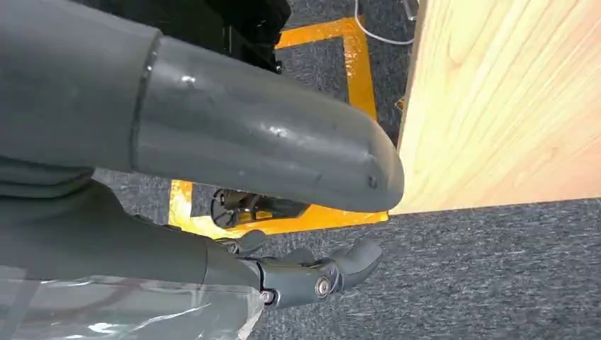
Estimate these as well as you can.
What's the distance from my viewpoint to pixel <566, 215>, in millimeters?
Looks like 601 mm.
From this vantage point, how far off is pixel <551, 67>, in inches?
Approximately 8.9 in.
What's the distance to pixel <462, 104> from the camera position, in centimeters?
About 26.7 cm from the camera.
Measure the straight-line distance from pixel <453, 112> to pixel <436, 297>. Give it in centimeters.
Close to 45.4 cm.
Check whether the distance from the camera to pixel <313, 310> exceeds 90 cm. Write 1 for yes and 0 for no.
0
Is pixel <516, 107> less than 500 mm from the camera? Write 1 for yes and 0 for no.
1
